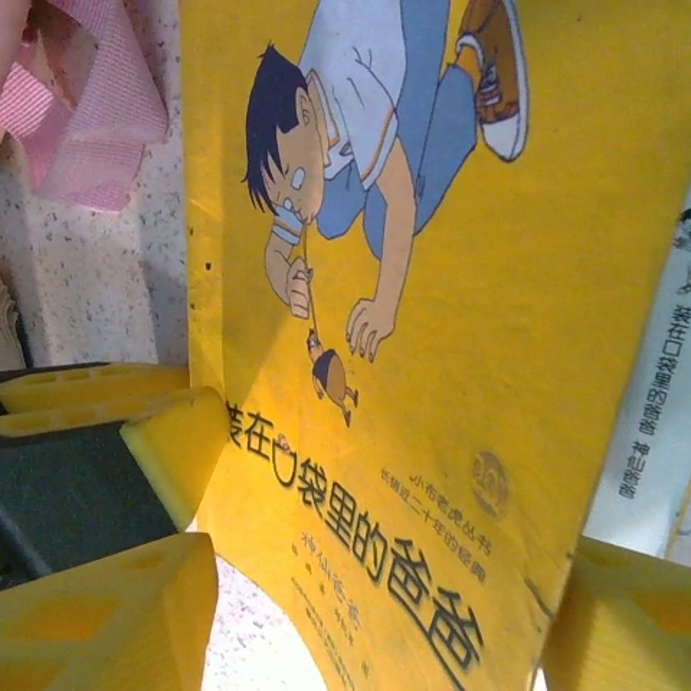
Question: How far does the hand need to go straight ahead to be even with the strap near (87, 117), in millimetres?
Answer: Still 100 millimetres.

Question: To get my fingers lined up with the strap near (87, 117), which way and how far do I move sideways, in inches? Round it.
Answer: That's 3 inches to the left.

